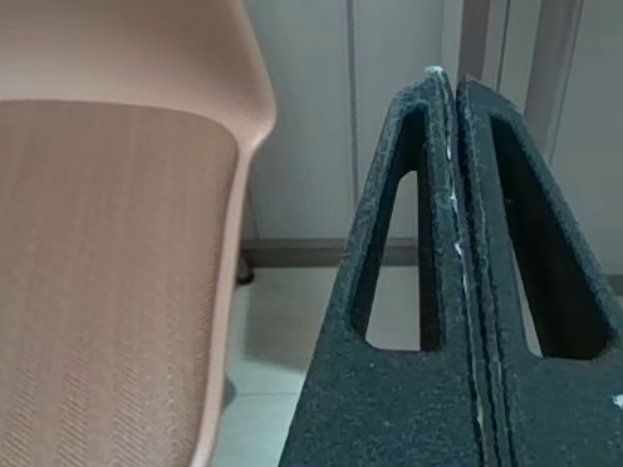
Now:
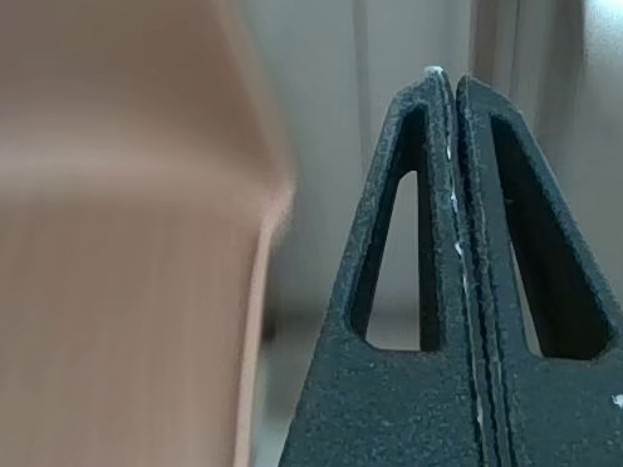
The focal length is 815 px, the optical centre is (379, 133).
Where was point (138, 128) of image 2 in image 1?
[107, 47]
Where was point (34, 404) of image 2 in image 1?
out of view
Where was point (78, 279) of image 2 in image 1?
[41, 205]
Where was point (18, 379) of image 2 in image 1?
out of view
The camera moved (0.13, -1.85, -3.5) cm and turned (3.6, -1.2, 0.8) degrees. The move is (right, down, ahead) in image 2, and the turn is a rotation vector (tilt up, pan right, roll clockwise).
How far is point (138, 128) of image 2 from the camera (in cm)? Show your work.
Same point in image 1: (107, 47)
Lens distortion: small
With the camera's turn undone = (107, 47) rotated by (-3.6, 1.2, -0.8) degrees = (126, 103)
Disparity in y = 103 − 128 = -25 px
Pixels from centre = 103 − 133 = -30 px
Depth = (focal length × move down − pixels from centre × move ahead) ÷ disparity = (815 × (-1.85) − (-30) × (-3.5)) ÷ (-25) = (-1507.75 − 105) ÷ (-25) = -1612.75 ÷ (-25) = 64.5 cm
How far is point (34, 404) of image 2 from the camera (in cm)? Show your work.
Same point in image 1: out of view, so can't triangulate
Depth by eye ≈ 50.8 cm
